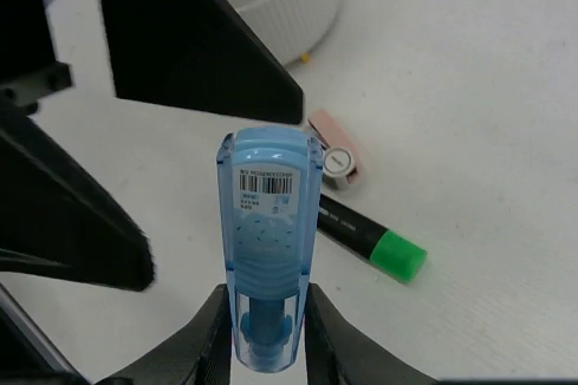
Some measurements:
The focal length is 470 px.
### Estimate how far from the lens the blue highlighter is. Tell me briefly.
The z-distance from the camera to the blue highlighter is 4.5 in.

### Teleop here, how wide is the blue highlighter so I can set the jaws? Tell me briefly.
The physical width of the blue highlighter comes out to 1.0 in.

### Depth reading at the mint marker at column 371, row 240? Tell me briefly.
The mint marker at column 371, row 240 sits 13.2 in from the camera.

